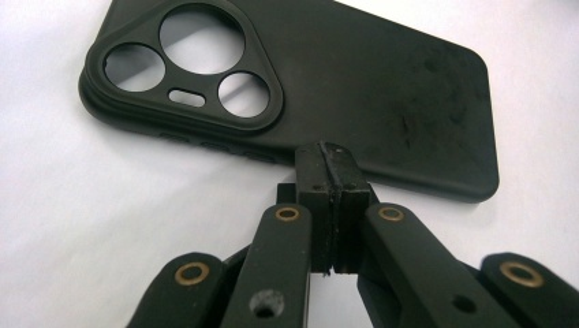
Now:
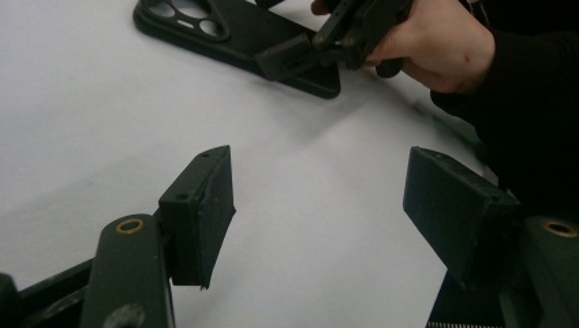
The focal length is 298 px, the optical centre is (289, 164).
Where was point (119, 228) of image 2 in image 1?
on the gripper
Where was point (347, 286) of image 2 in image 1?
out of view
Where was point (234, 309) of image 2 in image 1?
out of view
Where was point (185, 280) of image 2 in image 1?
on the gripper
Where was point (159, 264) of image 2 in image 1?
on the gripper
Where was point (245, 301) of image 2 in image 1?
out of view
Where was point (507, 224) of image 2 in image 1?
on the gripper
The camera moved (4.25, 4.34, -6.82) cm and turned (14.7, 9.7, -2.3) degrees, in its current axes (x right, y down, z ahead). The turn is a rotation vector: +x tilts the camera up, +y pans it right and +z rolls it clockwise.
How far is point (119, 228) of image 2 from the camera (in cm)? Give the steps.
Match in image 1: it moves with the camera, so can't triangulate
Depth by eye ≈ 6.9 cm
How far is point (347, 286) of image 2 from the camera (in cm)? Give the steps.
Match in image 1: out of view, so can't triangulate
Depth by eye ≈ 17.7 cm
